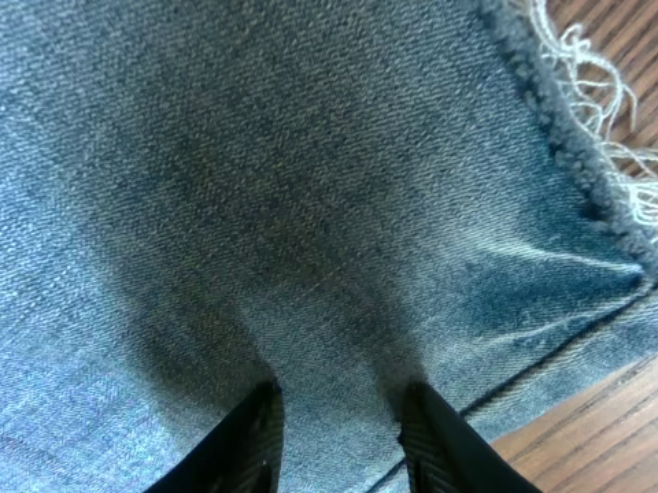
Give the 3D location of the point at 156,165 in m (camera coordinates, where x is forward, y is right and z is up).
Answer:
(0.069, -0.026, 0.013)

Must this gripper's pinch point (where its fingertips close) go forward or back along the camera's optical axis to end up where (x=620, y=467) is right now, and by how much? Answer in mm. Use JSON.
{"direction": "forward", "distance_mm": 18}

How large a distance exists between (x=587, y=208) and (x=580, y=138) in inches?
0.51

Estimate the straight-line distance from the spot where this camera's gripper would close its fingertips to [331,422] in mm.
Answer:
7

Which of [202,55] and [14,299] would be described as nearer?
[202,55]

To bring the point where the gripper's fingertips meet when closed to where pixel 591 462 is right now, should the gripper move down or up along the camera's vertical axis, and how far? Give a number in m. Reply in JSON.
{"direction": "down", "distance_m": 0.021}

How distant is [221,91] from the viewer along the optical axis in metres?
0.06

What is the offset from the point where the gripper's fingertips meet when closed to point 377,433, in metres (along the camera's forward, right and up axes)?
(0.007, 0.009, -0.009)

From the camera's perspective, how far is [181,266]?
0.258 ft

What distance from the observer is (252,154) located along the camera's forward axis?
0.07 metres

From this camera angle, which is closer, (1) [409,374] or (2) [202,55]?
(2) [202,55]

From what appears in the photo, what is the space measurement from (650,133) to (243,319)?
0.08 metres

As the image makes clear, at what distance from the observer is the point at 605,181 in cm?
7.2

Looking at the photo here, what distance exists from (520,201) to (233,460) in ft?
0.20

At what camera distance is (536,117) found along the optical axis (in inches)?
2.63

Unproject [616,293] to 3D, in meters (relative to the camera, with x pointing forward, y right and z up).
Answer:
(0.083, 0.055, -0.009)

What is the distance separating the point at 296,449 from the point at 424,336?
1.70 inches

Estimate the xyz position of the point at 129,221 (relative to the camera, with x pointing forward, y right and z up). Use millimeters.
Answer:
(74, -33, 4)

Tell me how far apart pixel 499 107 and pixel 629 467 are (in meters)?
0.10

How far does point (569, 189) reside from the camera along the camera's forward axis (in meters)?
0.07

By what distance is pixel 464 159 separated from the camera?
0.07 metres

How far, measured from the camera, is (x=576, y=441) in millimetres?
107

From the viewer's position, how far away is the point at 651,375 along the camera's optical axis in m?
0.10

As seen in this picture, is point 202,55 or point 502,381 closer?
point 202,55
